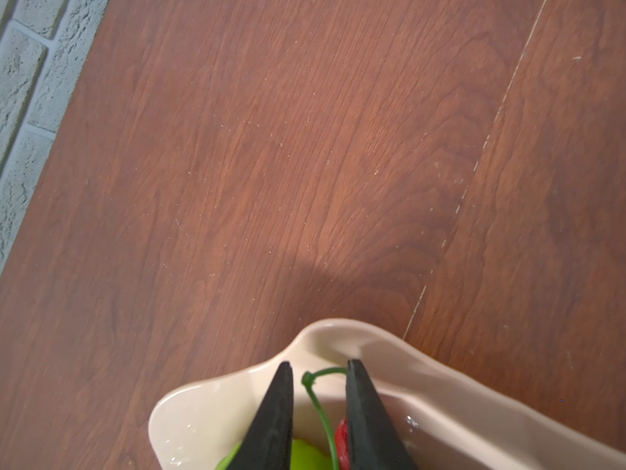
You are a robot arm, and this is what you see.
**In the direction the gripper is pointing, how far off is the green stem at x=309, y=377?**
0.8 cm

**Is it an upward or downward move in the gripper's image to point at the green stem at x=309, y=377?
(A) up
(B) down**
B

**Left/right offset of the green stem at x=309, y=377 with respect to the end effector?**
0.3 cm left

